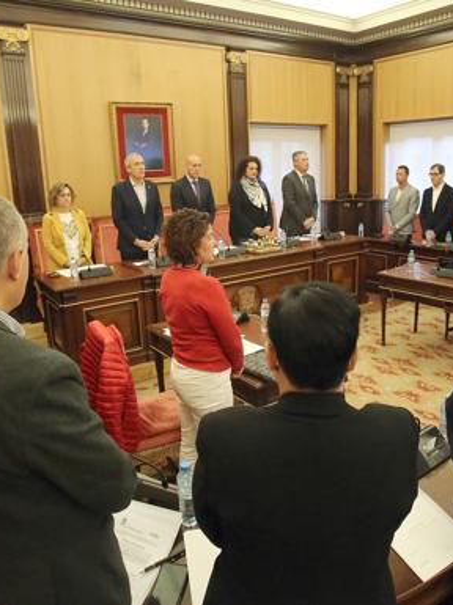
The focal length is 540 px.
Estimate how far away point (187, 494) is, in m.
1.58
